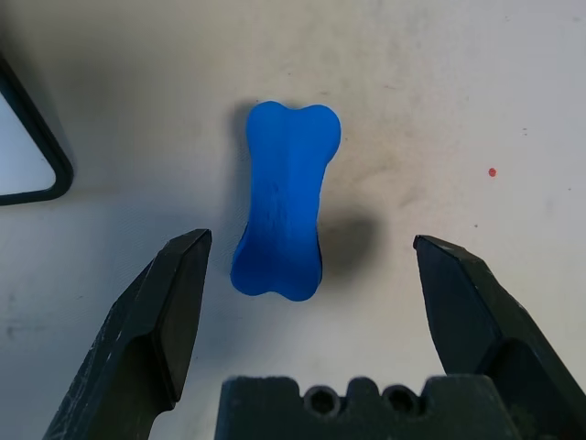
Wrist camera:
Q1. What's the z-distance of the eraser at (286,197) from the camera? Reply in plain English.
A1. The eraser at (286,197) sits 12.8 centimeters from the camera.

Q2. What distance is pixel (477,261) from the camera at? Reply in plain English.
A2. Looking through the camera, pixel (477,261) is about 9.6 centimeters away.

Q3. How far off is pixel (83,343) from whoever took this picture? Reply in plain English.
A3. The camera is separated from pixel (83,343) by 14.4 centimeters.

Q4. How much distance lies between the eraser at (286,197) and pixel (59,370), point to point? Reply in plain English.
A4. Pixel (59,370) lies at a distance from the eraser at (286,197) of about 11.7 centimeters.

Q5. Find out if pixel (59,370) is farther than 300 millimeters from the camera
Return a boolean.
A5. false

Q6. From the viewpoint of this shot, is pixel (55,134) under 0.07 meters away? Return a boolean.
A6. false

